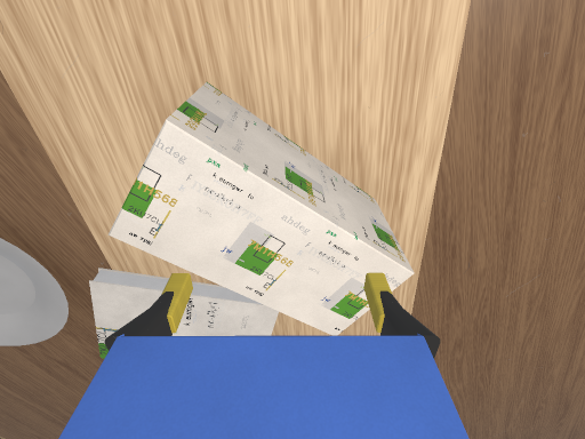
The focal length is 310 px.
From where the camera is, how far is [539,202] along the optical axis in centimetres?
27.8

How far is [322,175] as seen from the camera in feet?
0.722

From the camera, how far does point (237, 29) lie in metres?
0.195

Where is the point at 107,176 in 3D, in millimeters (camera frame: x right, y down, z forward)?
(-148, -34, 246)

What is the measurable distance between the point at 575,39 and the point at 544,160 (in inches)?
3.50

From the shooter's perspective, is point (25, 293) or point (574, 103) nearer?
point (574, 103)

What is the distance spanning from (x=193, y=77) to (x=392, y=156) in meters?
0.159

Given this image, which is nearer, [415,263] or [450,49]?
[450,49]

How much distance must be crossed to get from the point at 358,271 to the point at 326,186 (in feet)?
0.195

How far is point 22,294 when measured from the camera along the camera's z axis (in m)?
0.310

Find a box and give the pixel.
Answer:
(258, 215)

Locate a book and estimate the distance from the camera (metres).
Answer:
(199, 317), 0.316 metres

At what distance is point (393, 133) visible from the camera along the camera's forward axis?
236 mm

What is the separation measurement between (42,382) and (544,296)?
62.9 centimetres

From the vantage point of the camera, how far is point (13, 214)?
0.263 meters

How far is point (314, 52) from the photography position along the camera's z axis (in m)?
0.203

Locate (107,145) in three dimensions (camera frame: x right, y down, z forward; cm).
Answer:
(-14.0, -5.6, 23.2)

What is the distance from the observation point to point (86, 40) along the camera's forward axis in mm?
195

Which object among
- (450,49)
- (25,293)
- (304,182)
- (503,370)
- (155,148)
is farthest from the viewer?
(503,370)
